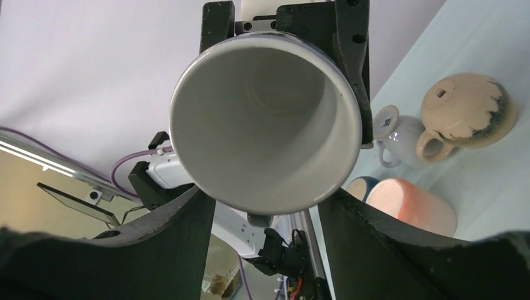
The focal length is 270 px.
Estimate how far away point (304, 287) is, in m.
0.590
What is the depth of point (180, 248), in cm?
8.6
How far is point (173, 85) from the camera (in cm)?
75.6
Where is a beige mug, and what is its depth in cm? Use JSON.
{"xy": [468, 106], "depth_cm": 33.9}
